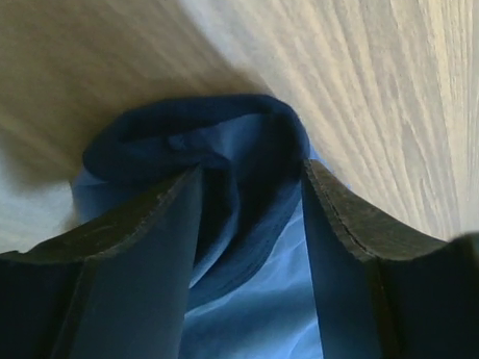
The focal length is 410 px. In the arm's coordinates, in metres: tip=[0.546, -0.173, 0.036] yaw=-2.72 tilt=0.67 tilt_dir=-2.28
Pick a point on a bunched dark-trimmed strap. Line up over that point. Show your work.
Bunched dark-trimmed strap: at (193, 138)
Going straight down, the gripper lands at: (246, 162)
Offset right in the image ≈ -0.018 m
Offset up in the image ≈ 0.018 m
Image right, in the arm's axes = (cos(yaw), sin(yaw)) = (cos(-2.72), sin(-2.72)) = (-0.912, -0.409)
Image up, in the arm's axes = (-sin(yaw), cos(yaw)) = (0.409, -0.912)
Move = offset right × image right + offset up × image up = -0.018 × (-0.912, -0.409) + 0.018 × (0.409, -0.912) = (0.024, -0.009) m
Target = tip + move = (0.546, -0.173) + (0.024, -0.009) = (0.570, -0.182) m
Distance to move = √(0.024² + (-0.009)²) = 0.026 m
Lined up already (within 0.02 m)? 0.026 ≥ 0.02, so no
